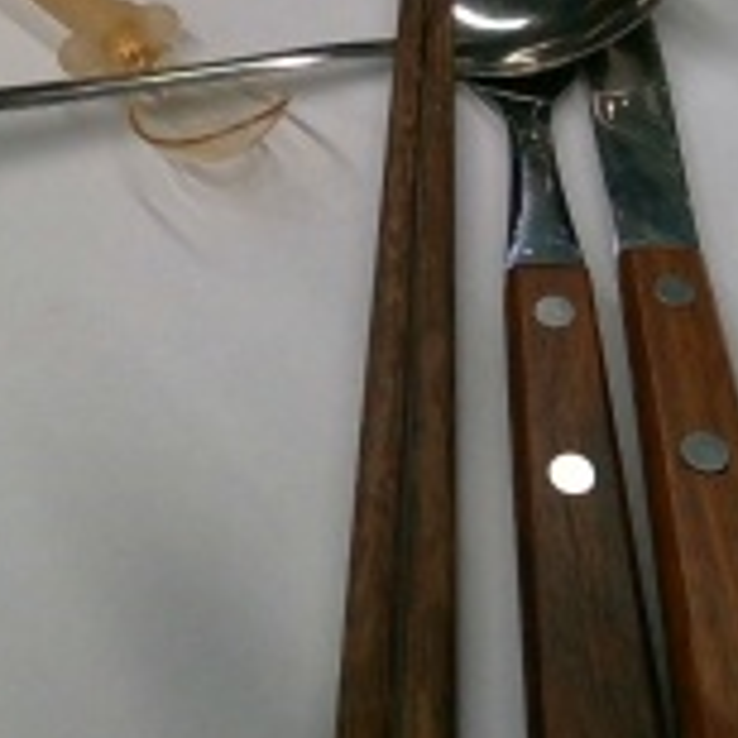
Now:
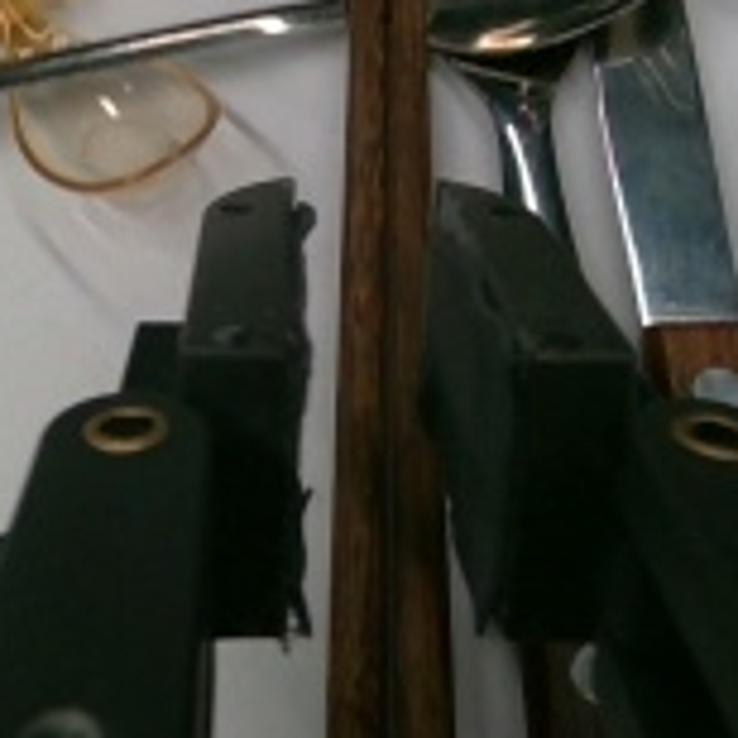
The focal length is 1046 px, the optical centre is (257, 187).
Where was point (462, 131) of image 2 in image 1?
[481, 132]
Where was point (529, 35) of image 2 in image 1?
[531, 59]
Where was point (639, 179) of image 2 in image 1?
[619, 160]
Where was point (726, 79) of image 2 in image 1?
[694, 102]
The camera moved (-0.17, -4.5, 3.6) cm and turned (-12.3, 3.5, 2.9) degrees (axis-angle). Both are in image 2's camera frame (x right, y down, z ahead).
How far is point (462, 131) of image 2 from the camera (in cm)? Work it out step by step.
In image 1: (481, 132)
Lens distortion: small
Corrected for the turn = (481, 132) rotated by (12.3, -3.5, -2.9) degrees = (413, -107)
Parallax in y = -107 - 131 = -238 px
Pixels from centre = -107 - 187 = -294 px
Depth = (focal length · move down - pixels from centre · move ahead) / parallax = (1046 · (-4.5) - (-294) · 3.6) / (-238) = (-4707 - (-1058.4)) / (-238) = -3648.6 / (-238) = 15.3 cm
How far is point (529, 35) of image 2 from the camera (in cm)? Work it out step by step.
In image 1: (531, 59)
Lens distortion: small
Corrected for the turn = (531, 59) rotated by (12.3, -3.5, -2.9) degrees = (463, -188)
Parallax in y = -188 - 35 = -223 px
Pixels from centre = -188 - 187 = -375 px
Depth = (focal length · move down - pixels from centre · move ahead) / parallax = (1046 · (-4.5) - (-375) · 3.6) / (-223) = (-4707 - (-1350)) / (-223) = -3357 / (-223) = 15.1 cm
